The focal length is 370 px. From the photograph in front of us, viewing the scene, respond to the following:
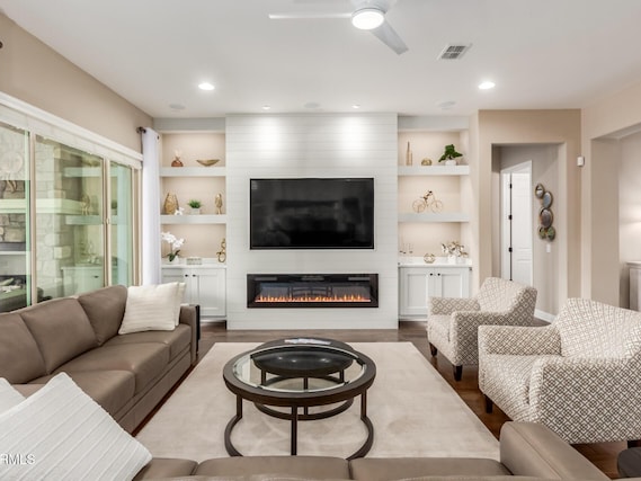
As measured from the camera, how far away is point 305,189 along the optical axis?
4.98 m

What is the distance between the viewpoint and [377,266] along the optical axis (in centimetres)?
500

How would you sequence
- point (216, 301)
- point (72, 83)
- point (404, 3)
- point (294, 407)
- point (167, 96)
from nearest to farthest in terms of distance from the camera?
point (294, 407)
point (404, 3)
point (72, 83)
point (167, 96)
point (216, 301)

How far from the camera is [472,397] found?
2.90 m

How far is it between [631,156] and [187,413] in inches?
241

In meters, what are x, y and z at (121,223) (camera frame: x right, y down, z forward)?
(-2.48, -0.21, 4.54)

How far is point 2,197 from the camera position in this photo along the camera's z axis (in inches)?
107

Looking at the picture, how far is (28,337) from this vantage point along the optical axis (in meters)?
2.23

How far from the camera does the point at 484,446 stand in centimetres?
223

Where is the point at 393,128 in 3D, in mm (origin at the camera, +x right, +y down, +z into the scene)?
(989, -1507, 4991)

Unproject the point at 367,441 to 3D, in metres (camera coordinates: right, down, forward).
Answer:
(0.28, 1.20, 2.20)

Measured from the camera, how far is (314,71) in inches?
143

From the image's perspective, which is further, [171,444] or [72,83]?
[72,83]

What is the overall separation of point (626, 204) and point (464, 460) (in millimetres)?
5264

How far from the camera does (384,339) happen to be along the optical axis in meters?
4.49

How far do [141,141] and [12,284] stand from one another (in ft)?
8.50

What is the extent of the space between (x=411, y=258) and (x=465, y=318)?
7.34 ft

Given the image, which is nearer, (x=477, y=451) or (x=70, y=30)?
(x=477, y=451)

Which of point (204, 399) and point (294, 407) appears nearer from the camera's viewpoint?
point (294, 407)

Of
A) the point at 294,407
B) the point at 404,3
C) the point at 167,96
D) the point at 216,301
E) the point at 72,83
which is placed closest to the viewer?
the point at 294,407

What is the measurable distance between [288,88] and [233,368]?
305 cm

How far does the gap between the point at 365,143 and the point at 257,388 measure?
12.4 ft

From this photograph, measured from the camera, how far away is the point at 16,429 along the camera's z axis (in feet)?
3.11
